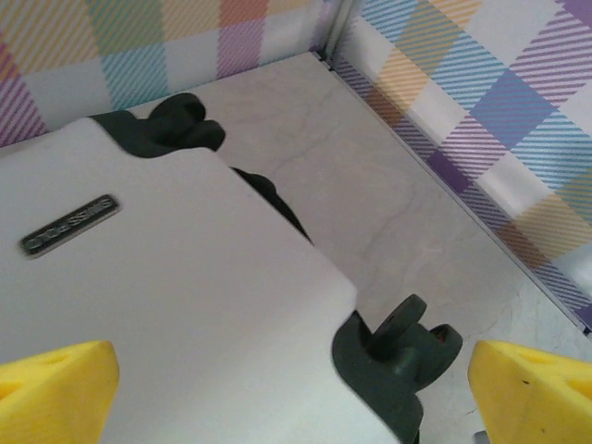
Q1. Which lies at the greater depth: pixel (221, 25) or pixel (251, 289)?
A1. Pixel (221, 25)

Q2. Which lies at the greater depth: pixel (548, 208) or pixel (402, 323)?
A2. Pixel (548, 208)

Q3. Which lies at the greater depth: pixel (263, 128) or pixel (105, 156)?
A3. Pixel (263, 128)

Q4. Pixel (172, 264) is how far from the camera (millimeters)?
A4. ~205 millimeters

